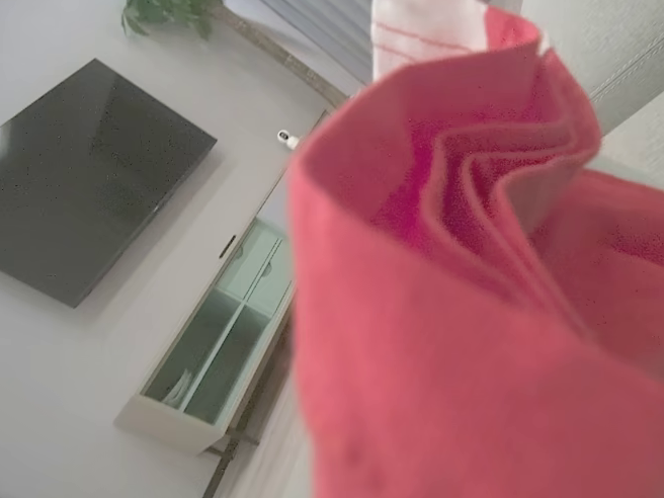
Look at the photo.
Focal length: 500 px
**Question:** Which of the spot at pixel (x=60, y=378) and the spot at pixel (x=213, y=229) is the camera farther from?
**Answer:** The spot at pixel (x=213, y=229).

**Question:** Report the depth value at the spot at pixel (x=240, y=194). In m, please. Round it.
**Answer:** 3.0 meters.

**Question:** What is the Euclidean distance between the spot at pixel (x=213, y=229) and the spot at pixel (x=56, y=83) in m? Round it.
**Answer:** 1.1 meters.

